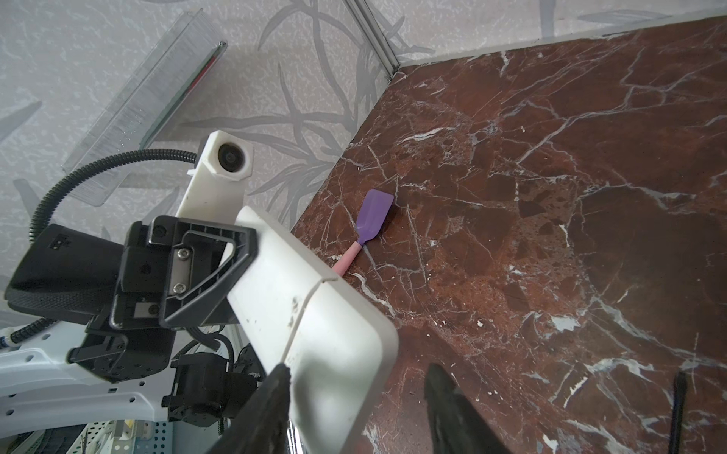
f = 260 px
For alignment with the purple spatula, the direction of travel is right.
From the lens, the purple spatula is about 46.8 cm away.
